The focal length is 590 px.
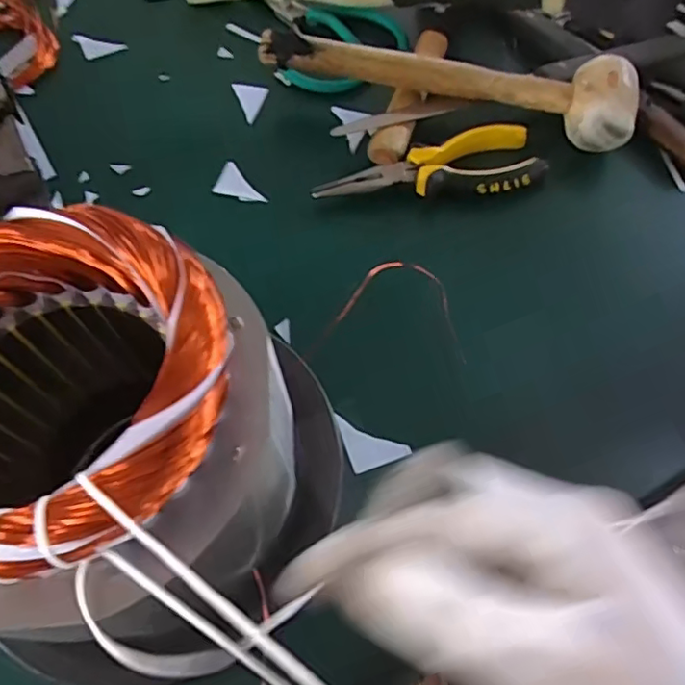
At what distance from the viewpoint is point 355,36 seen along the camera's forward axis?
1.692 feet

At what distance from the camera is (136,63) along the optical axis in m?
0.51

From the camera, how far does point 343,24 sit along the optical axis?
0.52 metres

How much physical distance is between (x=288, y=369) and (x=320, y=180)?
15.8cm

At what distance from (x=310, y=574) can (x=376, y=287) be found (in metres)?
0.25

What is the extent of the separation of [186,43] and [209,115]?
0.10m

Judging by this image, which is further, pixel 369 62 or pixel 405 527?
pixel 369 62

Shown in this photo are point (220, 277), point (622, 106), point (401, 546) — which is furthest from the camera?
point (622, 106)

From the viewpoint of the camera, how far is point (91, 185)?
43.8cm

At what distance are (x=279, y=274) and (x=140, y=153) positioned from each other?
0.15 metres

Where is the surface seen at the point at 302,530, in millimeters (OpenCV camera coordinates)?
(-20, 93, 293)

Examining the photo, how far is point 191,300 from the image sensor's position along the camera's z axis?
19.5 centimetres

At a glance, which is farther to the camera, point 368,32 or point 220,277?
point 368,32

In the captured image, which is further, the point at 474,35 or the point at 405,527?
the point at 474,35

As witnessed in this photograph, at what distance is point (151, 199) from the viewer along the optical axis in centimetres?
42.9

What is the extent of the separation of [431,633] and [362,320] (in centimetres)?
25.7

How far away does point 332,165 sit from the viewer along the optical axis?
0.43 meters

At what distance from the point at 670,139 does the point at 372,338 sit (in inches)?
9.93

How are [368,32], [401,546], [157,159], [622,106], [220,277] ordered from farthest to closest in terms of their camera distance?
[368,32] > [157,159] > [622,106] > [220,277] > [401,546]

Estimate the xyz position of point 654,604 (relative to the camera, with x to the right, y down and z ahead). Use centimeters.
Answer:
(9.6, 8.0, 18.2)

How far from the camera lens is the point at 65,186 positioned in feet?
1.43

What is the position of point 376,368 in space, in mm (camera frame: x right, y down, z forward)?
(23, 18, 398)

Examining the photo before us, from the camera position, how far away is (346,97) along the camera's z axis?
1.533ft
